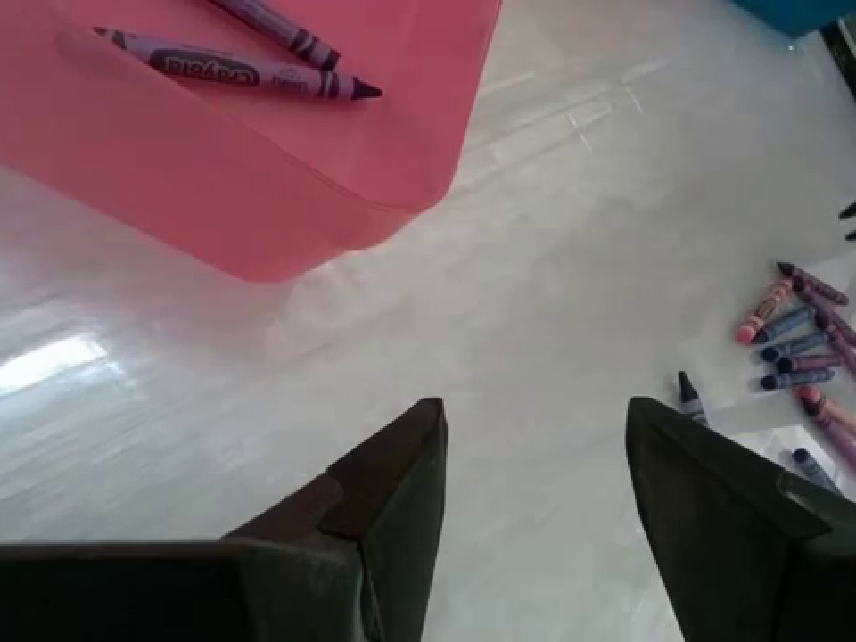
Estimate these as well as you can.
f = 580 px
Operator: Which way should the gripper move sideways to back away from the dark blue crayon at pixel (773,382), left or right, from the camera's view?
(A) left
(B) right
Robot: (A)
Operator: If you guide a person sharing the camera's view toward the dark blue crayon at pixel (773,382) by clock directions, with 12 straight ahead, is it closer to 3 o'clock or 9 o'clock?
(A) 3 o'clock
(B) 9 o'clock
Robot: (A)
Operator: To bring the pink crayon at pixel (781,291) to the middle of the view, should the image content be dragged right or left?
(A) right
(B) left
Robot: (B)
